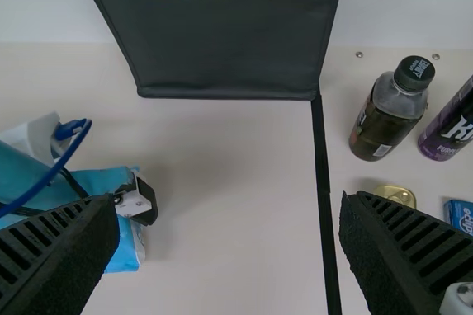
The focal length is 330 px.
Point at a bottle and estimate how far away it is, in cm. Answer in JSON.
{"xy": [395, 105], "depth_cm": 38.5}
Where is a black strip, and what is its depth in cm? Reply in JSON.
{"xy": [324, 173], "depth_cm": 48.9}
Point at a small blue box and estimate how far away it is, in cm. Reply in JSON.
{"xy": [461, 213], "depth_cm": 43.3}
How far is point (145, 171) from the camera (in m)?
0.486
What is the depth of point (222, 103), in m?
0.541
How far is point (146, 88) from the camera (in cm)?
53.4
